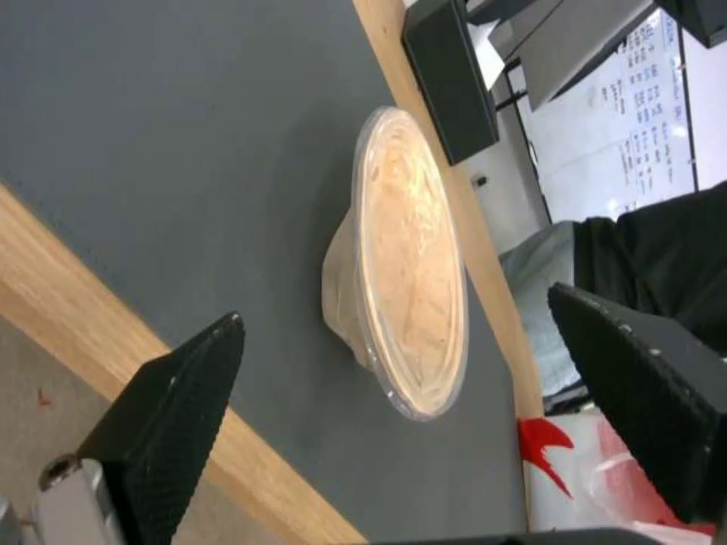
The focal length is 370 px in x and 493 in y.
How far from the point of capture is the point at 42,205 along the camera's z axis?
0.409ft

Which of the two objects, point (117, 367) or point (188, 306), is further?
point (188, 306)

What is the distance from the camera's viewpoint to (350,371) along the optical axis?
0.267 metres

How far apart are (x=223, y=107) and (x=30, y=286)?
0.123 meters

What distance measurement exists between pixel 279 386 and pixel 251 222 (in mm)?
72

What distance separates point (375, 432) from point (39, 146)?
0.762 feet

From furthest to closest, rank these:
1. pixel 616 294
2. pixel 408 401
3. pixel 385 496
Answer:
pixel 616 294, pixel 385 496, pixel 408 401

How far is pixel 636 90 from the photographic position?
2.028 meters

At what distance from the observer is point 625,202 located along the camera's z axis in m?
2.291

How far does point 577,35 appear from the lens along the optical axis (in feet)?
4.435

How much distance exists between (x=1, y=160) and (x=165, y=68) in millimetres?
83

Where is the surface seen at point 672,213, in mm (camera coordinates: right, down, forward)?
(875, -124, 1015)

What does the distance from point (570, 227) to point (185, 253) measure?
47.78 inches

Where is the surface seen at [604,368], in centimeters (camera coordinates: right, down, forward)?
(6.4, 1.9, 9.5)

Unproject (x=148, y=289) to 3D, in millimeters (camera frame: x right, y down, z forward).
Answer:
(-89, 5, 151)

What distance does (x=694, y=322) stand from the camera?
94.5cm

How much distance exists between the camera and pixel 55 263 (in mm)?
126

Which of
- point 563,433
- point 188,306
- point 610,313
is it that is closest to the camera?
point 610,313

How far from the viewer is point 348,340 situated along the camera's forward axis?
247mm

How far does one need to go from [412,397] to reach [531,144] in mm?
2443

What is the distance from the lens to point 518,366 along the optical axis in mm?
820

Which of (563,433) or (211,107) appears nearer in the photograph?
(211,107)
